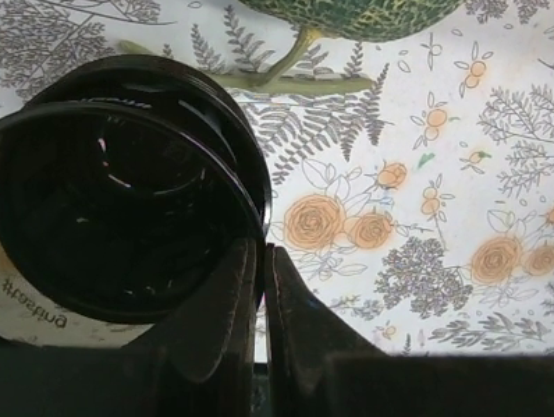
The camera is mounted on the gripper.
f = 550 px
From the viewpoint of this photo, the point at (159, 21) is 267 millimetres away.
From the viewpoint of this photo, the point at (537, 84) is 337 millimetres away.
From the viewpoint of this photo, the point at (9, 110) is 270 millimetres away.
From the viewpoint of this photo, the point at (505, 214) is 379 millimetres away.
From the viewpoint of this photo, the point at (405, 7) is 184 millimetres away.
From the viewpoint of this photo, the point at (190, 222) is 213 millimetres away.
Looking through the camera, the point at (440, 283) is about 395 millimetres away.
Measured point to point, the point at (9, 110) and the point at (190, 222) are 128 millimetres apart.
